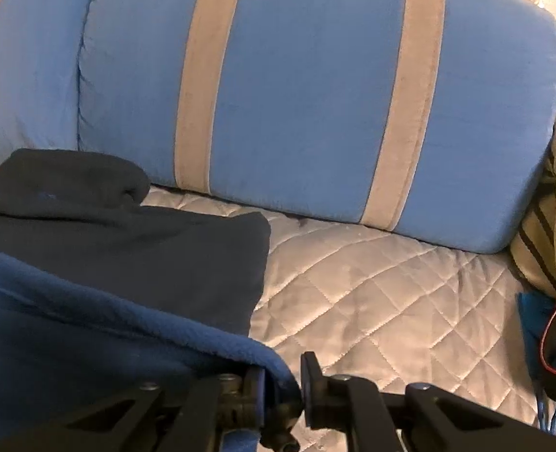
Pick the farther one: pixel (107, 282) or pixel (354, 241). pixel (354, 241)
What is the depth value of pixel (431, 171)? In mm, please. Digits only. 364
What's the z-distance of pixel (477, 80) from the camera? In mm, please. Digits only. 318
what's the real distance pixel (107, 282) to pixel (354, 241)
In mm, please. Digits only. 249
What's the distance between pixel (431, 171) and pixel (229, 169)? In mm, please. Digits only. 222
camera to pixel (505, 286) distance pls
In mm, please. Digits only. 363
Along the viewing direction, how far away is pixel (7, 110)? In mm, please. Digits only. 381
